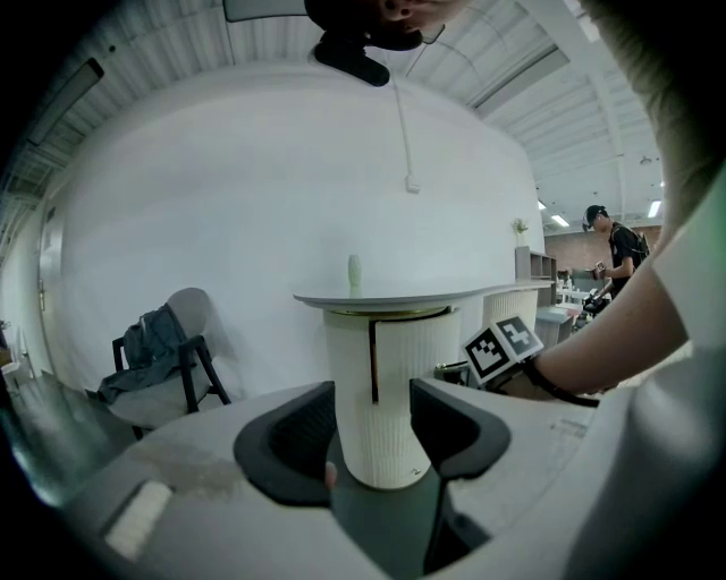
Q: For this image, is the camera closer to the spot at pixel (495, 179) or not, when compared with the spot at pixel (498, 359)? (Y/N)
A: N
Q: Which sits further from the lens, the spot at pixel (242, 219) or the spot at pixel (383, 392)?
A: The spot at pixel (242, 219)
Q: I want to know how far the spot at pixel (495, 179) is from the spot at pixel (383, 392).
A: About 179.2 cm
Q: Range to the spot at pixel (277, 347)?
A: About 74.2 cm
